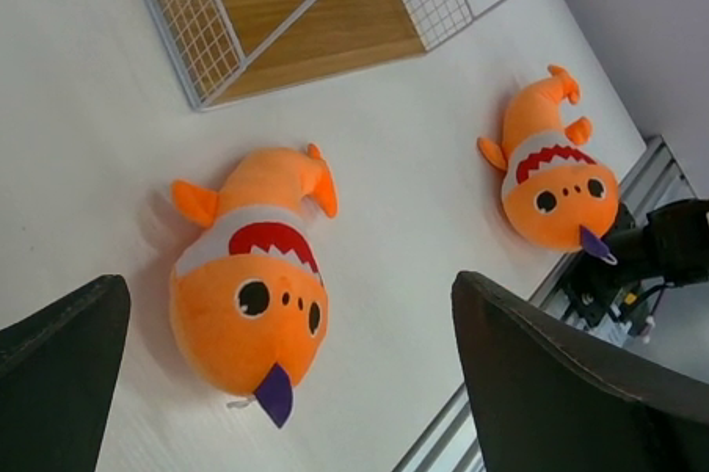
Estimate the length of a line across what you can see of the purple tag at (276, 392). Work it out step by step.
Real size ≈ 2.5 cm
Endpoints: (265, 378), (291, 411)
Size in pixels = √((291 - 265)² + (411 - 378)²) = 42 px
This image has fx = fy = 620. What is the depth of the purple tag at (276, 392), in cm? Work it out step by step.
Distance = focal length × real size / size in pixels = 620 × 2.5 / 42 = 36.9 cm
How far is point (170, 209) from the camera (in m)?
0.459
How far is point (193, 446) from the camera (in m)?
0.420
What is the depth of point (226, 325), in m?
0.368
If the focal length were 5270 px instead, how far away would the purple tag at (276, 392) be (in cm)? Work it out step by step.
Distance = focal length × real size / size in pixels = 5270 × 2.5 / 42 = 313.7 cm
